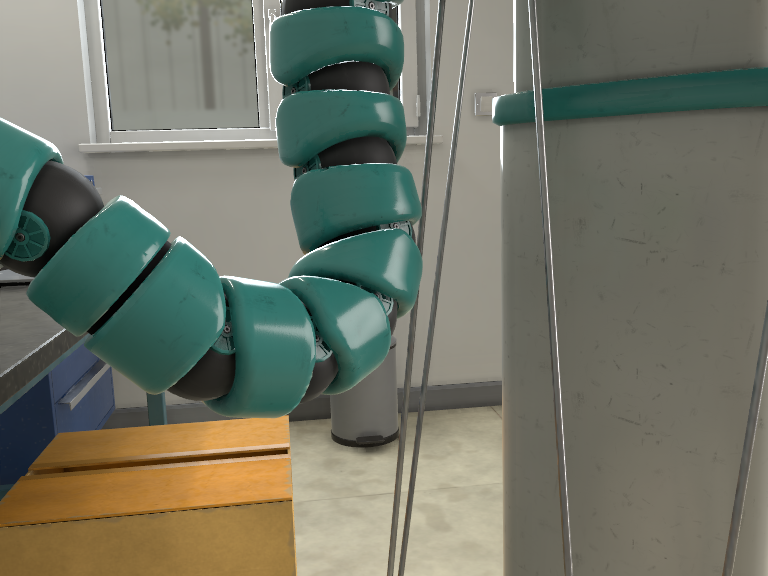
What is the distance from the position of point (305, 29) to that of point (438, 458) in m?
2.020

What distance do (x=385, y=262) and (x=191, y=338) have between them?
0.162 meters

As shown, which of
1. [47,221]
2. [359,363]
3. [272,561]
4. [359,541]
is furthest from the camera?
[359,541]

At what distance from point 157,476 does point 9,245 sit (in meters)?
0.983

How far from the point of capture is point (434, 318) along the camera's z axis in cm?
77.2

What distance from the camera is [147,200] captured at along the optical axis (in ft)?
8.590

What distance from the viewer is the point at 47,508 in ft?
3.888

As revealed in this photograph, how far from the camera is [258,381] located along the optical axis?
0.456m

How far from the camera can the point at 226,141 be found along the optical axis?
101.14 inches

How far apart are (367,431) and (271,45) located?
204.9cm

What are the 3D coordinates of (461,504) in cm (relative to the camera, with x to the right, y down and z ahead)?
(22.3, 62.3, 206.8)

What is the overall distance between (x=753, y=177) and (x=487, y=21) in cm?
228.8

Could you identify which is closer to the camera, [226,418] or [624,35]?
[624,35]

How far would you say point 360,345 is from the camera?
0.504 meters

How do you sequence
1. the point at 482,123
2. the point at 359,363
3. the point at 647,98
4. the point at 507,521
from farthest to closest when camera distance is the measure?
the point at 482,123 → the point at 507,521 → the point at 647,98 → the point at 359,363

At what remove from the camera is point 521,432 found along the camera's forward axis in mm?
758

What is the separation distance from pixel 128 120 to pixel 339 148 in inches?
158.75

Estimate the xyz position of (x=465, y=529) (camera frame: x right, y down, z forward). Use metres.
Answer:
(0.218, 0.646, 1.924)

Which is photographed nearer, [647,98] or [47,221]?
[47,221]

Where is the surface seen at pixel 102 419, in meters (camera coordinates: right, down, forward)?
(-0.960, 0.449, 2.454)

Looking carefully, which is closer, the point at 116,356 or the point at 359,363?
the point at 116,356

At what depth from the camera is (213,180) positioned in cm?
264.1

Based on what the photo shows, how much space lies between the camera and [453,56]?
8.847 ft
